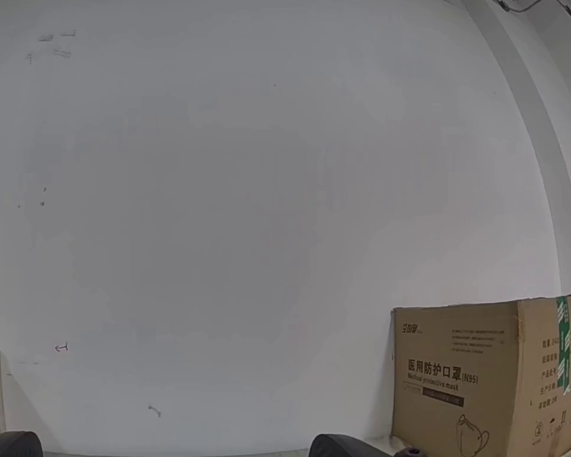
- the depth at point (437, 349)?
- Point (437, 349) sits about 103.9 centimeters away.
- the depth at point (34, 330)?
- Point (34, 330) sits about 90.7 centimeters away.
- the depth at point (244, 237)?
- Point (244, 237) sits about 121.4 centimeters away.
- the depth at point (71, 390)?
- Point (71, 390) sits about 89.3 centimeters away.
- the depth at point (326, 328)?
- Point (326, 328) sits about 121.6 centimeters away.
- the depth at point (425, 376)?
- Point (425, 376) sits about 107.3 centimeters away.
